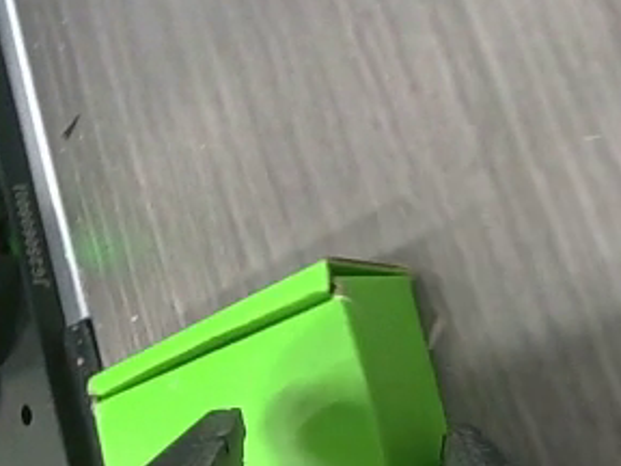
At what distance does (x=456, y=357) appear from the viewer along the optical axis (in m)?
0.16

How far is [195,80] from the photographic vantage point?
210mm

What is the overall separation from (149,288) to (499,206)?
10.3cm

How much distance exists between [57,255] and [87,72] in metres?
0.05

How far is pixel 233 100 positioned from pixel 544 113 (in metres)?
0.08

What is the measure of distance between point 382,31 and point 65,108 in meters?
0.12

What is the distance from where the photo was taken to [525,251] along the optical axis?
0.485 ft

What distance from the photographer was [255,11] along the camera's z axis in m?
0.20

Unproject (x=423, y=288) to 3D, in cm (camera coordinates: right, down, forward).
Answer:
(2.2, 1.1, 16.2)

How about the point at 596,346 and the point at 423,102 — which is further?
the point at 423,102

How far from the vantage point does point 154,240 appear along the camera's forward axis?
22.0 centimetres

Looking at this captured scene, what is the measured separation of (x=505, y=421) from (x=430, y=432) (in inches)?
0.54

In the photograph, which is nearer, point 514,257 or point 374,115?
point 514,257

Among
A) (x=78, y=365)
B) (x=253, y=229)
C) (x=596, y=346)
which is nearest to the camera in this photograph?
(x=596, y=346)

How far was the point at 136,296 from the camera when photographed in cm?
22.5

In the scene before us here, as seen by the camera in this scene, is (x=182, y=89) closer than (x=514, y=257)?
No

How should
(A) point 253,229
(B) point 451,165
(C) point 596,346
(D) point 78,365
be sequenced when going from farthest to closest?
(D) point 78,365 > (A) point 253,229 > (B) point 451,165 > (C) point 596,346

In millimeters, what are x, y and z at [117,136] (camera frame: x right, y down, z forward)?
(-51, -25, 232)

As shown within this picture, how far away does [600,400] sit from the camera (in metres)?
0.14

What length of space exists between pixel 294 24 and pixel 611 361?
0.327ft

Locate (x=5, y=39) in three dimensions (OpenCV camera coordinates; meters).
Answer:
(-0.094, -0.059, 0.273)

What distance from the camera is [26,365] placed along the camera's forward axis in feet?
0.80

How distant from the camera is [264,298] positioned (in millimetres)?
155
